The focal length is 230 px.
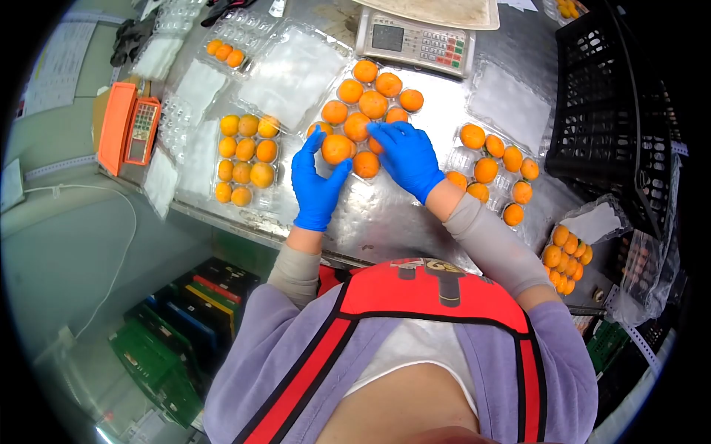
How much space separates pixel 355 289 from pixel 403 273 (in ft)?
0.211

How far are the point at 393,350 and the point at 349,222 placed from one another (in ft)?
1.071

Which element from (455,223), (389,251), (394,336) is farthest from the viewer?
(389,251)

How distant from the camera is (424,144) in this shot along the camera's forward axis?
0.347 meters

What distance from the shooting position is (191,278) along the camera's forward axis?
1.197 m

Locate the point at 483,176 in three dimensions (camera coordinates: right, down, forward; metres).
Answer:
(0.268, -0.083, 0.384)

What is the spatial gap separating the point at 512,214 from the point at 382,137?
30.9 centimetres

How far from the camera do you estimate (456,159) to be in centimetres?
41.7

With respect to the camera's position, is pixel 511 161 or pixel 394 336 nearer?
pixel 394 336

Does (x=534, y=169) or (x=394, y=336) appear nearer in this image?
(x=394, y=336)

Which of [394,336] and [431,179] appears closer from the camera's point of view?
[394,336]

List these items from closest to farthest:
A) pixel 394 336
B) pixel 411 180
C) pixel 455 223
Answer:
1. pixel 394 336
2. pixel 455 223
3. pixel 411 180

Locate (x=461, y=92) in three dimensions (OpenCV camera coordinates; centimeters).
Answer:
(25.0, -27.3, 39.2)

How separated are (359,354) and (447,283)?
13.1cm

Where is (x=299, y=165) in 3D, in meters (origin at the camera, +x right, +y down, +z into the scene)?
(-0.072, -0.083, 0.343)

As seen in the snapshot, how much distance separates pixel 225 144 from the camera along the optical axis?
447 mm

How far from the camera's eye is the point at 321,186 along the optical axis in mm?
350

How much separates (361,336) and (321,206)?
21.3 centimetres

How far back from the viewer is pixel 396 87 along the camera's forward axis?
14.67 inches

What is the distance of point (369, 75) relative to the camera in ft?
1.237

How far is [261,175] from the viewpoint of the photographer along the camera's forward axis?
0.431 metres

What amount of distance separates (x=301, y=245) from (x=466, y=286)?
251 millimetres

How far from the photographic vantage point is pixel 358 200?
477 millimetres
